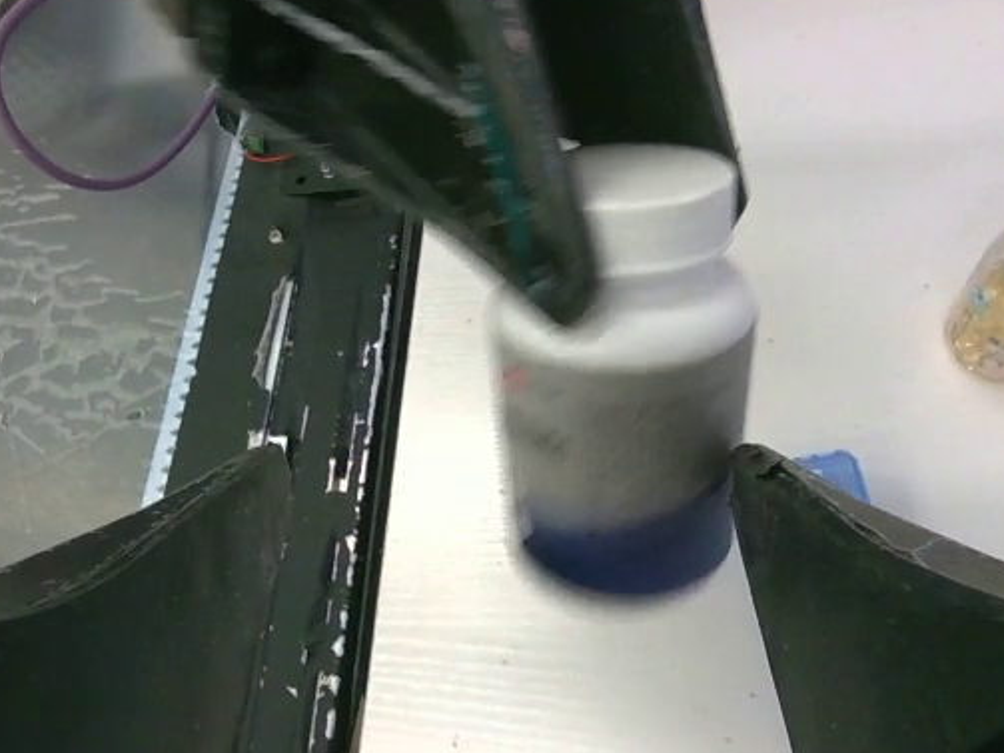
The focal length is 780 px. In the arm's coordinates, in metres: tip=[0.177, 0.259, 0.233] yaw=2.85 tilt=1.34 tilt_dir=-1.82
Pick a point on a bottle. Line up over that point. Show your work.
Bottle: at (623, 404)
Going straight down, the gripper lands at: (509, 459)
Gap right in the picture ≈ 0.023 m
Gap up in the picture ≈ 0.002 m
Picture right, in the arm's axes = (cos(yaw), sin(yaw)) = (cos(2.85), sin(2.85)) = (-0.958, 0.287)
Picture up, in the arm's axes = (-sin(yaw), cos(yaw)) = (-0.287, -0.958)
Move = gap right * picture right + gap up * picture up = 0.023 * (-0.958, 0.287) + 0.002 * (-0.287, -0.958) = (-0.023, 0.005) m
New position = tip + move = (0.177, 0.259) + (-0.023, 0.005) = (0.154, 0.264) m
Distance to move = sqrt((-0.023)^2 + 0.005^2) = 0.024 m
Lined up already (within 0.02 m)? 0.024 >= 0.02, so no
